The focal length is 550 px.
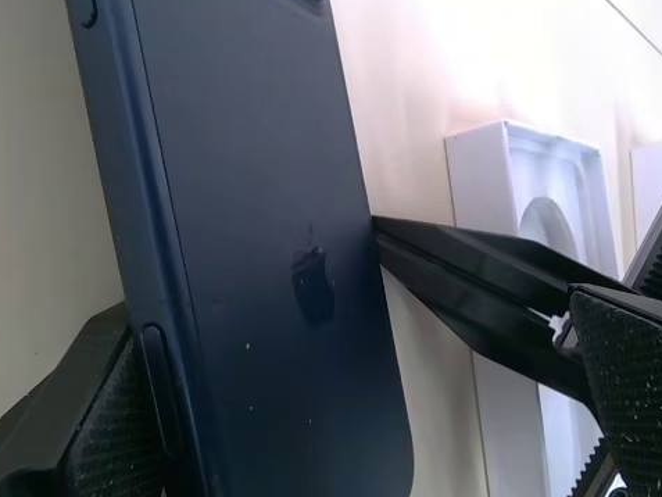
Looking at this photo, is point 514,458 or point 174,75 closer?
point 174,75

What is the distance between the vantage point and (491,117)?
0.21 meters

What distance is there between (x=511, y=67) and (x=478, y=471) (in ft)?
0.53

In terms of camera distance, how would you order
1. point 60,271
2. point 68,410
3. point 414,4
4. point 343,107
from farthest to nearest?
point 414,4 → point 343,107 → point 60,271 → point 68,410

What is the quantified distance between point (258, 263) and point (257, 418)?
0.02m

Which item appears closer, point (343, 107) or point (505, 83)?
point (343, 107)

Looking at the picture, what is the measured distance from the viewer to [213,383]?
0.07m

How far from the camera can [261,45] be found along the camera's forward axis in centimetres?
10.3

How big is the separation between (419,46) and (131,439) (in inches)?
6.08

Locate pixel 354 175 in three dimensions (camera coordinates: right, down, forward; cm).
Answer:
(0.6, -1.7, 12.9)

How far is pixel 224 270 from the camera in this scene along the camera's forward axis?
0.262ft

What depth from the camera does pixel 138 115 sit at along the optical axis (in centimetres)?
7.0

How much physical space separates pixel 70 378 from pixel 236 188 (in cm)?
3.7

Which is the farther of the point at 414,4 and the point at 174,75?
the point at 414,4

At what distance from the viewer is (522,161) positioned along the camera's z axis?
20.7cm

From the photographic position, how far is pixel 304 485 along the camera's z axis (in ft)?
0.30

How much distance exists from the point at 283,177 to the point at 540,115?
18.3 cm

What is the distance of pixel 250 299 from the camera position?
0.279 ft

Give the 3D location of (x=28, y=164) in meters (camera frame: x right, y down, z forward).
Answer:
(-0.047, -0.013, 0.086)

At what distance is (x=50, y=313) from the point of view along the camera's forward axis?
0.09 meters

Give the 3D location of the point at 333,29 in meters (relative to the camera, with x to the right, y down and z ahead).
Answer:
(0.001, -0.053, 0.132)

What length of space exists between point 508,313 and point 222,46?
90 millimetres

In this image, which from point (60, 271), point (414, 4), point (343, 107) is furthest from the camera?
point (414, 4)
